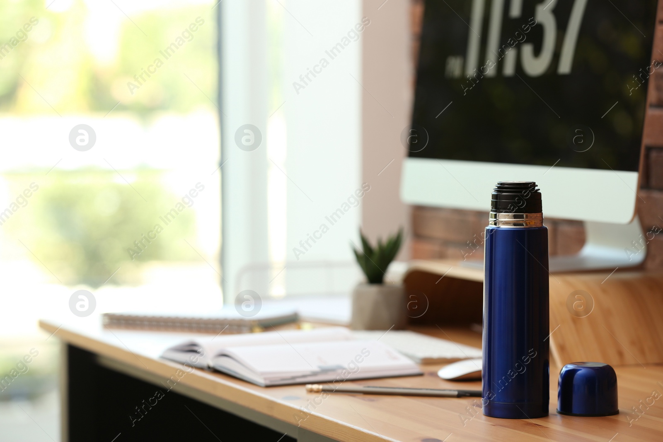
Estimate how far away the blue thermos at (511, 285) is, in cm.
227.6
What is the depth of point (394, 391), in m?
2.389
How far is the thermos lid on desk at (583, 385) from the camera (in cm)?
228.3
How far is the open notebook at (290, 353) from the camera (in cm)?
251.7
